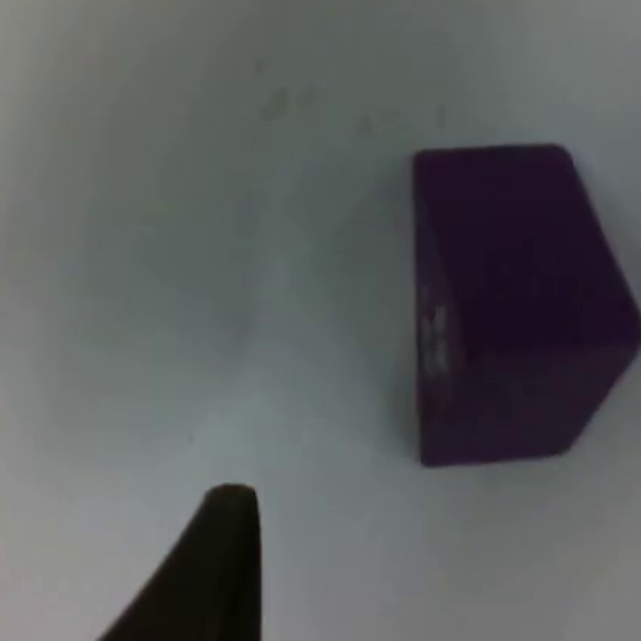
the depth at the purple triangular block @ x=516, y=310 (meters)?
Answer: 0.141 meters or so.
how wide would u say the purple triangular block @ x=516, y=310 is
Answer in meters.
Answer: About 0.037 meters, judging by the image.
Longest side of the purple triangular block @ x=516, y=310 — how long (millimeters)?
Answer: Best guess, 56 millimeters.
